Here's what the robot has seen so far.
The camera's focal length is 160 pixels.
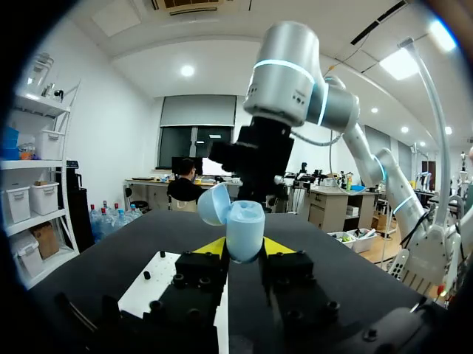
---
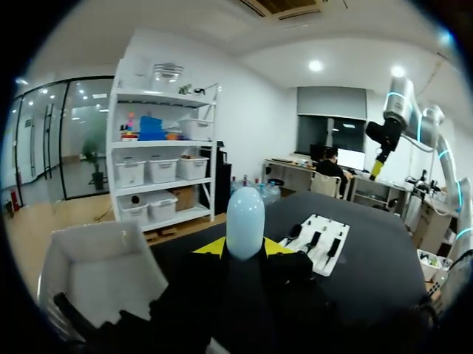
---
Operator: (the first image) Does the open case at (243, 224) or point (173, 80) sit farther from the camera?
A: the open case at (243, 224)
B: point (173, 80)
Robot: B: point (173, 80)
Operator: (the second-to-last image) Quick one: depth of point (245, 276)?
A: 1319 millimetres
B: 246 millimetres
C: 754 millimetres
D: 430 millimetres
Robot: B: 246 millimetres
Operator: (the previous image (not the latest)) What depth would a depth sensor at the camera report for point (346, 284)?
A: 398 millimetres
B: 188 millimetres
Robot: B: 188 millimetres
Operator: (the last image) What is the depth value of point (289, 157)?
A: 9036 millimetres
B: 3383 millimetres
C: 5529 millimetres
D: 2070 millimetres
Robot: B: 3383 millimetres
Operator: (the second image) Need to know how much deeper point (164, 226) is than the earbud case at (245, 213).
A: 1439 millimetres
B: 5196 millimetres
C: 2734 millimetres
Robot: A: 1439 millimetres
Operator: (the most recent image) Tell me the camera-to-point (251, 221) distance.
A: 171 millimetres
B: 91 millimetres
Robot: B: 91 millimetres
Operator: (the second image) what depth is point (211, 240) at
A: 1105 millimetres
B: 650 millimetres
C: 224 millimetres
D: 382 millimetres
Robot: D: 382 millimetres
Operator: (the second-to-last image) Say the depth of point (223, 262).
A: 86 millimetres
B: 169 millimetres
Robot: A: 86 millimetres
